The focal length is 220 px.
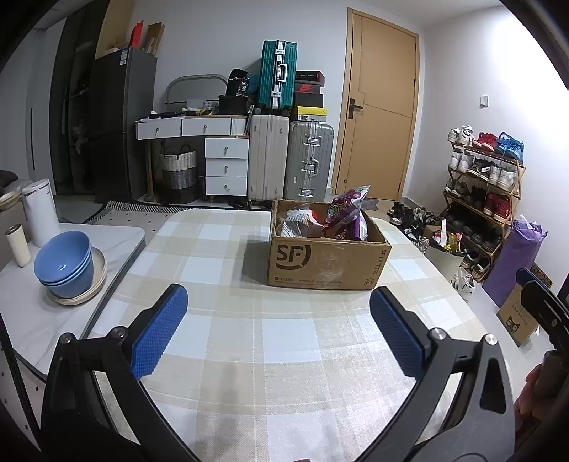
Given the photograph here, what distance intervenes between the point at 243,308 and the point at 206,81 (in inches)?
90.53

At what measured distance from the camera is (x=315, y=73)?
1769 mm

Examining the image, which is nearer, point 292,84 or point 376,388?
point 376,388

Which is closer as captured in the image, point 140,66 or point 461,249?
point 461,249

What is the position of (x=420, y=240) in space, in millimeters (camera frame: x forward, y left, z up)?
(1636, -1248, -164)

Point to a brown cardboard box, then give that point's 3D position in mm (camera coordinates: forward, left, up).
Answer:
(327,261), at (356, -80, -66)

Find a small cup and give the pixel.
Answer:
(17,243)

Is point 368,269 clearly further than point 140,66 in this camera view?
No

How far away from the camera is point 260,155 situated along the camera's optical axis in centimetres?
191.0

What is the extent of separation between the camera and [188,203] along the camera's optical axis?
205.4cm

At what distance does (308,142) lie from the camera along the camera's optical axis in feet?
6.276

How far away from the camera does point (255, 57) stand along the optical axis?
1.814 m

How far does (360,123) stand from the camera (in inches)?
96.50

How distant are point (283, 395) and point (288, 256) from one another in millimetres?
217

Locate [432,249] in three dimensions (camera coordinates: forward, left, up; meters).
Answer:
(1.111, -0.957, -0.171)

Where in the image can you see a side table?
(21,313)

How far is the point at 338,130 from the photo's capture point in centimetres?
241.4

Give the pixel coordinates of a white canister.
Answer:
(41,216)

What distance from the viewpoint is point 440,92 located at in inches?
77.61

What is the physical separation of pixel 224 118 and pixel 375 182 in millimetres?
2189

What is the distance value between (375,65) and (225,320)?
10.298 feet

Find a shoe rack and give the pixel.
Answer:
(483, 188)
